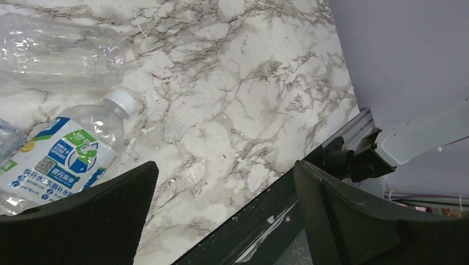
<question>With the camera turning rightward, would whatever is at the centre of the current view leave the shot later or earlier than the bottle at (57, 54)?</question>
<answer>later</answer>
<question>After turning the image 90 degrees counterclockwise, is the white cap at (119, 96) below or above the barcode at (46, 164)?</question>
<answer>above</answer>
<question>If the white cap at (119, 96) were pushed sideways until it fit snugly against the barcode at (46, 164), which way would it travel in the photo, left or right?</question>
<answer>left</answer>
